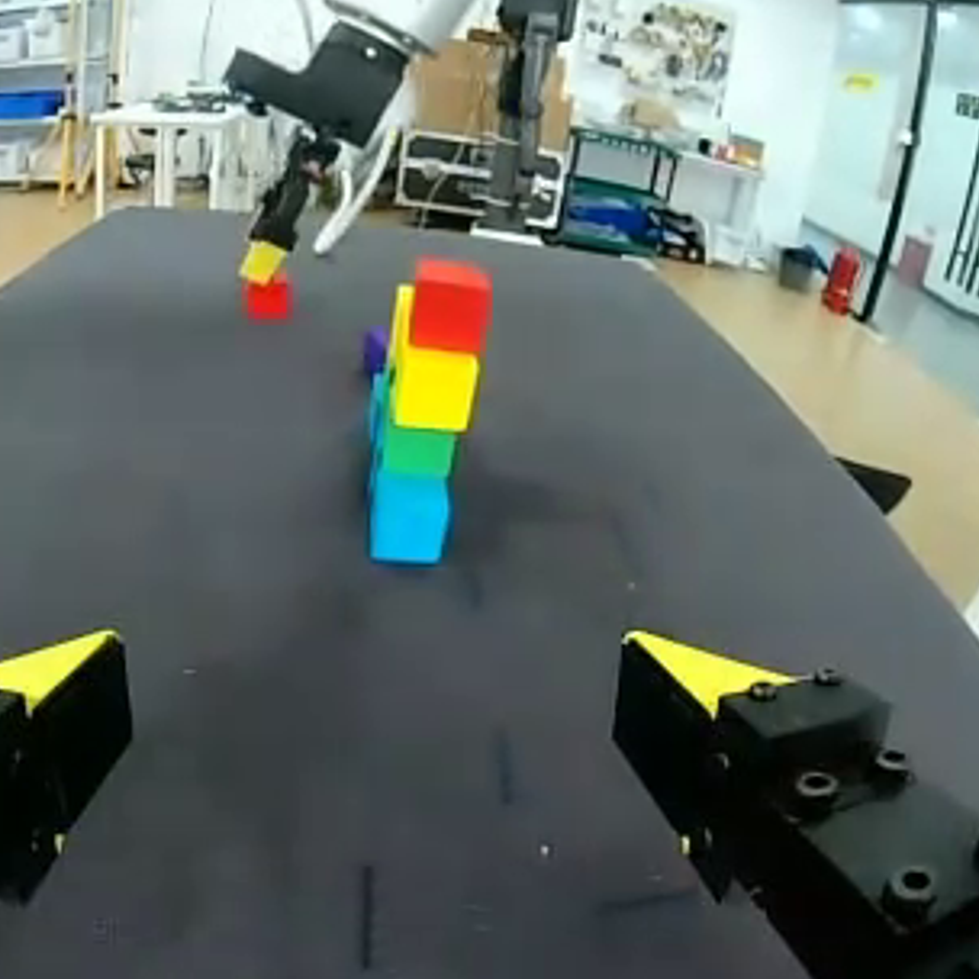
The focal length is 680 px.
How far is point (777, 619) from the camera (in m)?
0.279
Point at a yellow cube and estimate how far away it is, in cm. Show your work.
Position in the image: (436, 381)
Endpoints: (394, 383), (473, 394)
Apparent span = √((473 - 394)² + (394 - 383)²) = 80 px
True span ≈ 3.3 cm
Distance from the camera = focal length × true span / apparent span = 680 × 3.3 / 80 = 28.1 cm
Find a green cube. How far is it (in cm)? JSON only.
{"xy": [417, 452], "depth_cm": 28.7}
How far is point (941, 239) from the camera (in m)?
3.158
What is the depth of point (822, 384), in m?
2.663
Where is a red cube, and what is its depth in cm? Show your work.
Position in the image: (452, 291)
Endpoints: (415, 303), (492, 309)
Apparent span = √((492 - 415)² + (309 - 303)²) = 77 px
True span ≈ 3.1 cm
Distance from the camera = focal length × true span / apparent span = 680 × 3.1 / 77 = 27.4 cm
